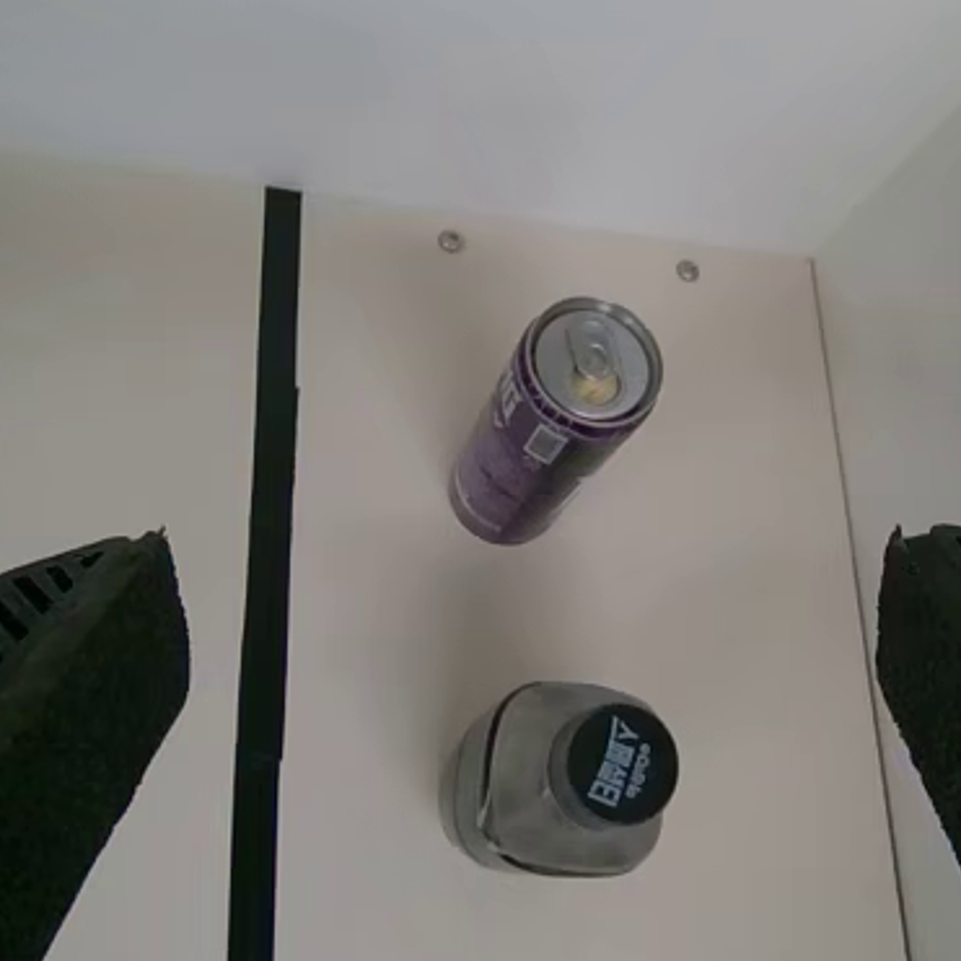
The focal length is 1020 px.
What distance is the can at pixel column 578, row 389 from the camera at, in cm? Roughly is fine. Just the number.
38
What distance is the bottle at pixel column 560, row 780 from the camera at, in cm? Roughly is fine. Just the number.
32
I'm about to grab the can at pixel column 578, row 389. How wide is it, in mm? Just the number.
52
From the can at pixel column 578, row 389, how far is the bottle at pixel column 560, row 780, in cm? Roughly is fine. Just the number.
14
